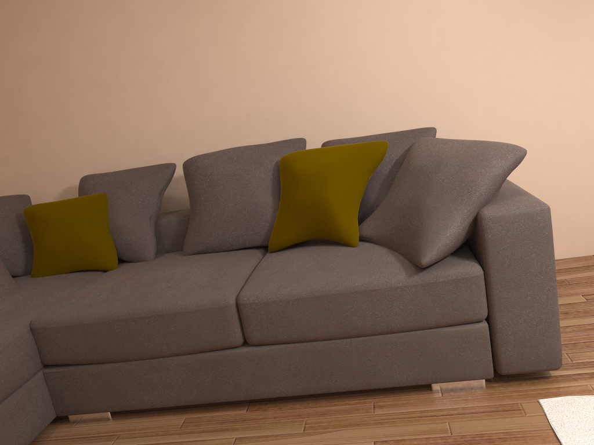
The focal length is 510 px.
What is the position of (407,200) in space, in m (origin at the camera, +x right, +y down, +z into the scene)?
(0.49, -0.10, 2.27)

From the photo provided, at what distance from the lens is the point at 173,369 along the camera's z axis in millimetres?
2310

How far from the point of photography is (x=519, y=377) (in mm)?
2182

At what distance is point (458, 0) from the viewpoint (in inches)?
122

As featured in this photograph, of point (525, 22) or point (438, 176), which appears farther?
point (525, 22)

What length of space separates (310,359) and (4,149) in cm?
290

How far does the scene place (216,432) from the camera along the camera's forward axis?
7.20ft

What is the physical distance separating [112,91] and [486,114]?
2492 millimetres

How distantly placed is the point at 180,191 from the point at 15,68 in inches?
56.0

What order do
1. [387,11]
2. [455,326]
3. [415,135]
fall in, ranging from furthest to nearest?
[387,11], [415,135], [455,326]

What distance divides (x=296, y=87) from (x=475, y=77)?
1.13 metres

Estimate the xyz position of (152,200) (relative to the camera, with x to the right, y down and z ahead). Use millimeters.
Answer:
(-889, -134, 3172)

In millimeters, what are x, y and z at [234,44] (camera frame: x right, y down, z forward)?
(-406, -1160, 3345)

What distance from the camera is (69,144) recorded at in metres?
3.67

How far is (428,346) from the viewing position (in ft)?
6.95

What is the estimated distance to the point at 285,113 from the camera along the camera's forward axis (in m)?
3.41

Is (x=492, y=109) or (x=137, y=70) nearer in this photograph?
(x=492, y=109)

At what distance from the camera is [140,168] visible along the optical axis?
131 inches

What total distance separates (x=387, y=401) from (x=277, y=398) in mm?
507

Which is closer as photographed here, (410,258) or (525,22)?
(410,258)

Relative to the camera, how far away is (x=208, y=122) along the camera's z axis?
11.5 feet

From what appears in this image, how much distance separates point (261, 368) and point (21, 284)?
161 centimetres

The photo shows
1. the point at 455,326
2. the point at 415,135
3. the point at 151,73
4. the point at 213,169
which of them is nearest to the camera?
the point at 455,326
